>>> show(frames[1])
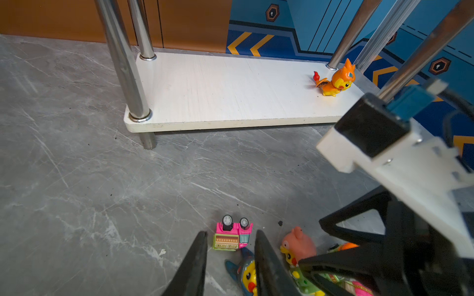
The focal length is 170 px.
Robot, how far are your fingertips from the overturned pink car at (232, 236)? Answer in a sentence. The separation between the fingertips and the overturned pink car at (232, 236) measures 12.1 cm.
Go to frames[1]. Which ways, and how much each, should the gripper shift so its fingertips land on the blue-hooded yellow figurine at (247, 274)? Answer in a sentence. Along the gripper's own axes, the blue-hooded yellow figurine at (247, 274) is offset from the fingertips by 1.9 cm right, 10.7 cm down and 3.9 cm forward.
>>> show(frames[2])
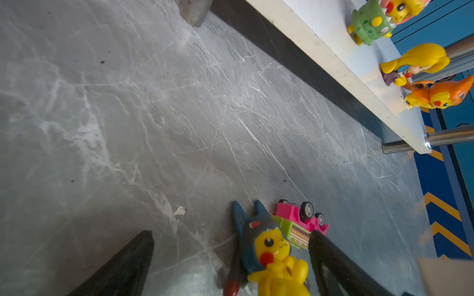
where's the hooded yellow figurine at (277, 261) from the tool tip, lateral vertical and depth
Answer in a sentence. Your fingertips get to the hooded yellow figurine at (277, 261) if you move the hand 3.0 cm right, 2.1 cm down and 0.1 cm forward.
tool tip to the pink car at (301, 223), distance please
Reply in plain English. Distance from the fingertips to the pink car at (301, 223): 7.7 cm.
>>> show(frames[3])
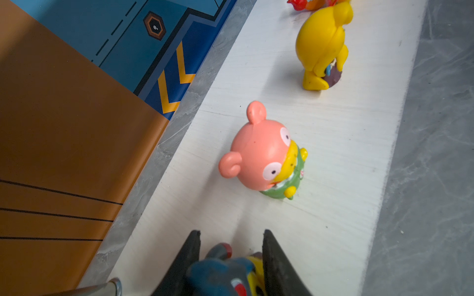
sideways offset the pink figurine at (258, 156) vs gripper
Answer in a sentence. The side offset from the fingertips to the pink figurine at (258, 156) works out to 1.6 cm right.
